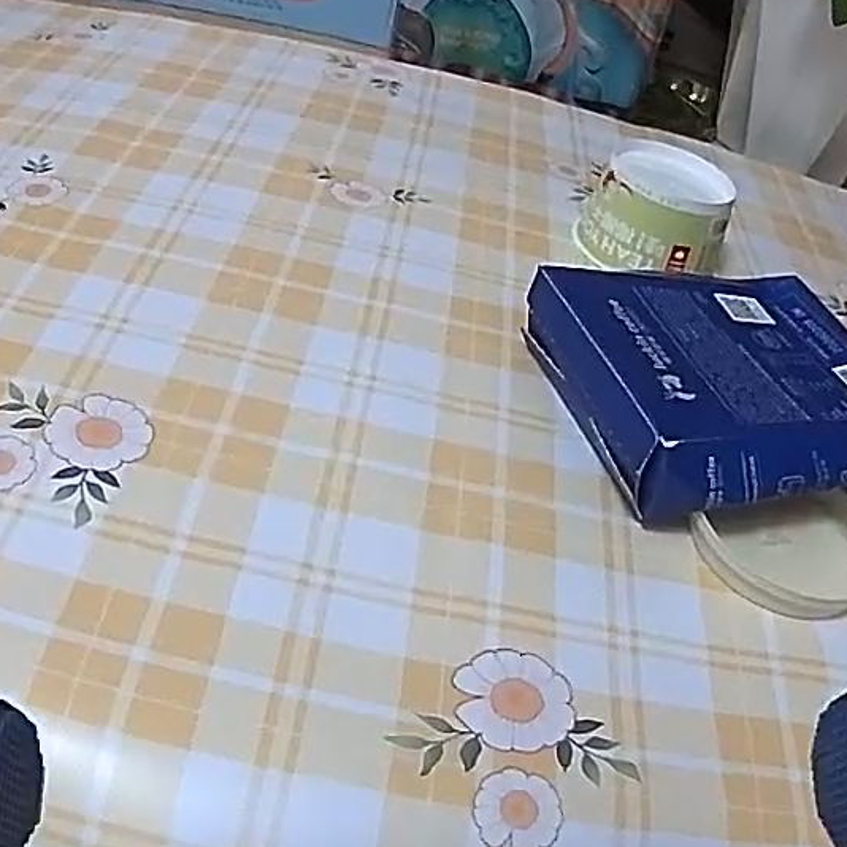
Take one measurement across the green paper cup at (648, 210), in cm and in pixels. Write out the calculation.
Physical size: about 7.2 cm
Edges: (594, 193), (724, 234)
Size in pixels = sqrt((724 - 594)^2 + (234 - 193)^2) = 136 px
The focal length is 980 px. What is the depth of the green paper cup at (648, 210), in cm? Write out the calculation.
Depth = focal length * physical size / size in pixels = 980 * 7.2 / 136 = 51.9 cm
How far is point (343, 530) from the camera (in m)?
0.33
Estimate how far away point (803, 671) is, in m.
0.33
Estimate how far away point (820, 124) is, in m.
0.71
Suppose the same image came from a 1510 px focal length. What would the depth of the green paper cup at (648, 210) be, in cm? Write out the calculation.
Depth = focal length * physical size / size in pixels = 1510 * 7.2 / 136 = 79.9 cm
